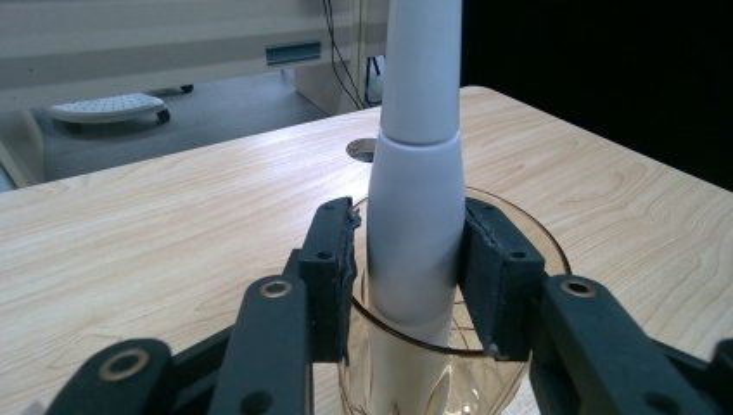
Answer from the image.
Please report the distance between the lens and the spot at pixel (64, 149). Roughly is fine. -> 1366 millimetres
Can you tell if the white toothbrush handle near (417, 189) is closer to the camera than the spot at pixel (197, 232)? Return a boolean. -> true
Camera-wise, the spot at pixel (52, 38) or the spot at pixel (35, 192), which is closer? -> the spot at pixel (35, 192)
